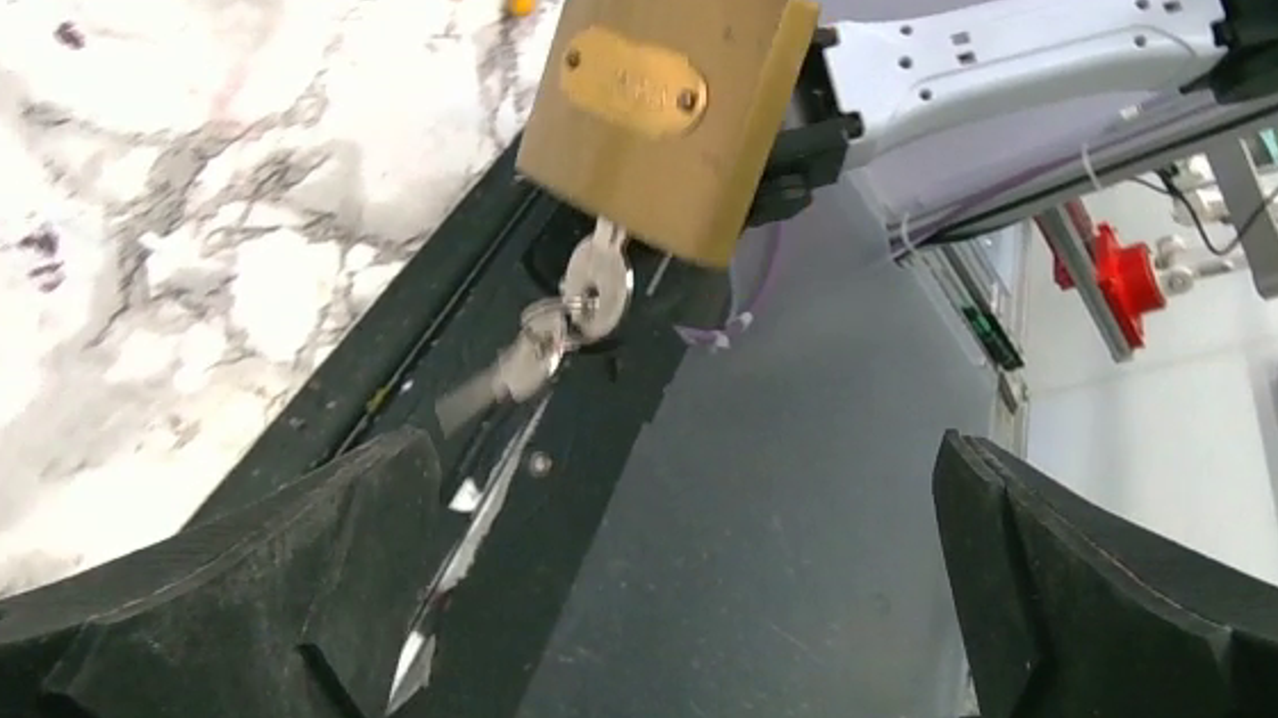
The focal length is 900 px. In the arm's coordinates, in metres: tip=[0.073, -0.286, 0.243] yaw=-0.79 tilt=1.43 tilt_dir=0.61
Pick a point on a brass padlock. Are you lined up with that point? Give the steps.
Brass padlock: pixel (675, 58)
Where the gripper would land if it went straight down: (131, 616)
Gap right in the picture ≈ -0.029 m, after correcting for the viewing angle (in raw pixels, the point is right of the landing spot)
Gap up in the picture ≈ 0.055 m
Picture right, in the arm's axes = (cos(yaw), sin(yaw)) = (cos(-0.79), sin(-0.79)) = (0.704, -0.710)
Picture up, in the arm's axes = (-sin(yaw), cos(yaw)) = (0.710, 0.704)
Move = gap right × picture right + gap up × picture up = -0.029 × (0.704, -0.710) + 0.055 × (0.710, 0.704) = (0.019, 0.059) m
New position = tip + move = (0.073, -0.286) + (0.019, 0.059) = (0.092, -0.227) m
Distance to move = √(0.019² + 0.059²) = 0.062 m
Lined up (within 0.02 m)? 0.062 ≥ 0.02, so no
